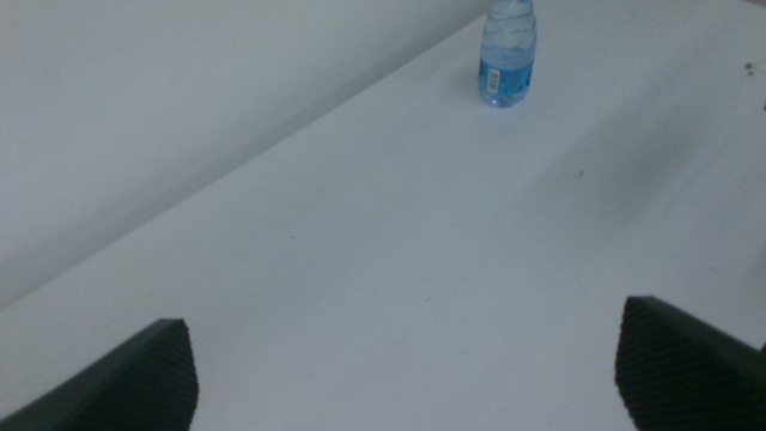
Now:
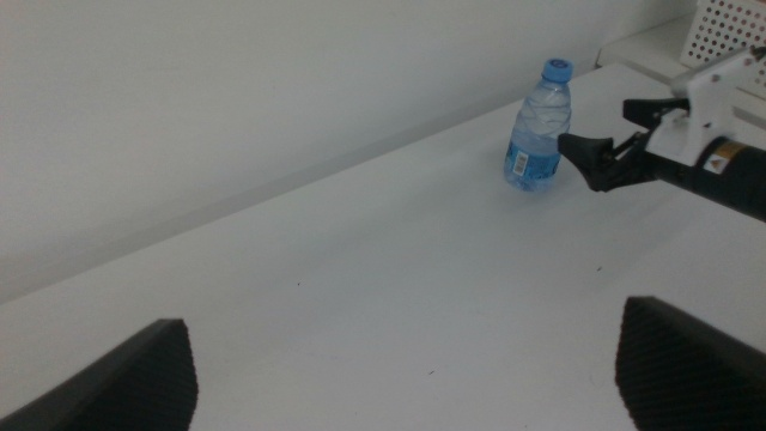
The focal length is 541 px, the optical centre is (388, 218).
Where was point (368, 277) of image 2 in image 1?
[358, 219]
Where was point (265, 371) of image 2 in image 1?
[274, 324]
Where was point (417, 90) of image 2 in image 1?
[379, 21]
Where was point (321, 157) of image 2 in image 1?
[294, 107]
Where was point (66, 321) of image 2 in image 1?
[78, 308]
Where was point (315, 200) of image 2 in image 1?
[295, 152]
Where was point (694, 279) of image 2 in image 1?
[676, 168]
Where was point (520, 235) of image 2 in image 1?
[501, 153]
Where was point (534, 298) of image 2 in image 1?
[521, 213]
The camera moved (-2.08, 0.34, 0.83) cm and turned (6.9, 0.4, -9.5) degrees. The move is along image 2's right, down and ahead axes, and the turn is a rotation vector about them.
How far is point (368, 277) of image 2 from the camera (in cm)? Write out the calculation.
In image 1: (358, 219)
Lens distortion: small
Without the rotation = (358, 219) rotated by (-6.9, -0.4, 9.5) degrees = (349, 279)
Parallax in x = 349 - 368 = -19 px
Pixels from centre = 349 - 388 = -39 px
Depth = (focal length × move right - pixels from centre × move ahead) / parallax = (541 × (-2.08) - (-39) × 0.83) / (-19) = (-1125.28 - (-32.37)) / (-19) = -1092.91 / (-19) = 57.5 cm
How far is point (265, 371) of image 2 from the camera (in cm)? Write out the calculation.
In image 1: (274, 324)
Lens distortion: small
Without the rotation = (274, 324) rotated by (-6.9, -0.4, 9.5) degrees = (245, 372)
Parallax in x = 245 - 265 = -20 px
Pixels from centre = 245 - 388 = -143 px
Depth = (focal length × move right - pixels from centre × move ahead) / parallax = (541 × (-2.08) - (-143) × 0.83) / (-20) = (-1125.28 - (-118.69)) / (-20) = -1006.59 / (-20) = 50.3 cm
